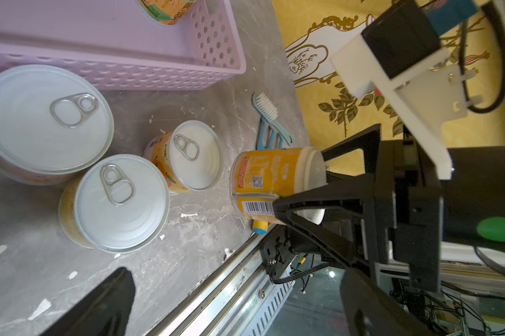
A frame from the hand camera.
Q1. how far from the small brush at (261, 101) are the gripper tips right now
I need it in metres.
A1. 0.392 meters.

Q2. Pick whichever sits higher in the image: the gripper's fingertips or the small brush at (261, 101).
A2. The small brush at (261, 101).

